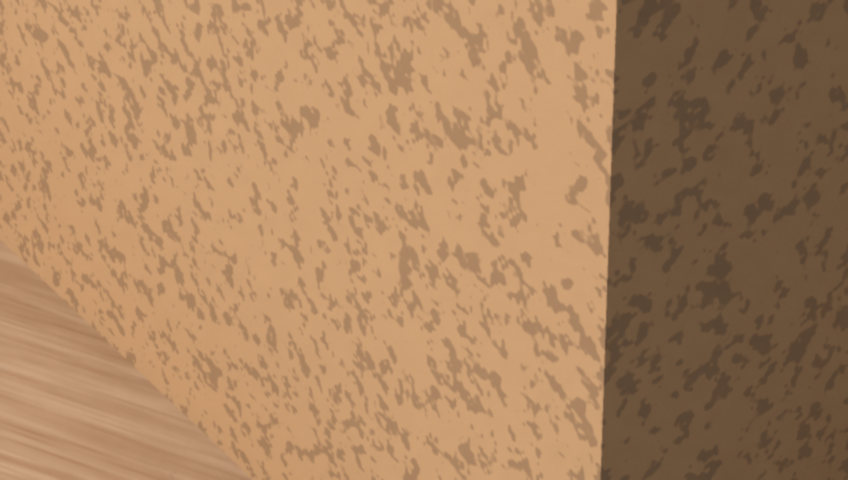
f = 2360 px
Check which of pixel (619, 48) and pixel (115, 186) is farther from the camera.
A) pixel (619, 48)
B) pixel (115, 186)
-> B) pixel (115, 186)
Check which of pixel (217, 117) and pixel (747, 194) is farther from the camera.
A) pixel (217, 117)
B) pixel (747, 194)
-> A) pixel (217, 117)
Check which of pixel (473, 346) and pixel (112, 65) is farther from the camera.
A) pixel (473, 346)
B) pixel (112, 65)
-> B) pixel (112, 65)
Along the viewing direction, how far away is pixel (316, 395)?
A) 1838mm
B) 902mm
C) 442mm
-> C) 442mm
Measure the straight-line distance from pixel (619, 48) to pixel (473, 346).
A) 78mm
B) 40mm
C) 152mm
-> A) 78mm
